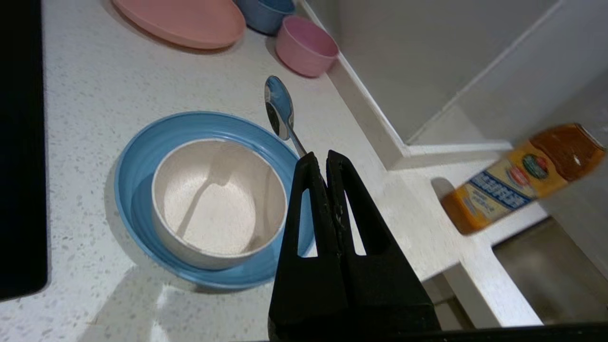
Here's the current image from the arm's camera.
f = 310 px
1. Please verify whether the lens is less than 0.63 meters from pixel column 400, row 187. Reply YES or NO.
YES
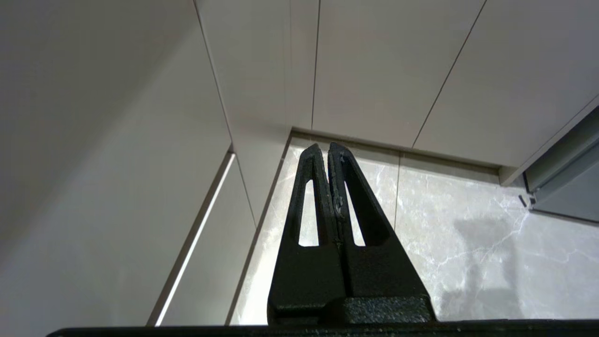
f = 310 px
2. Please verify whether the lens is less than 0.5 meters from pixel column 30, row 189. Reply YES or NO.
YES
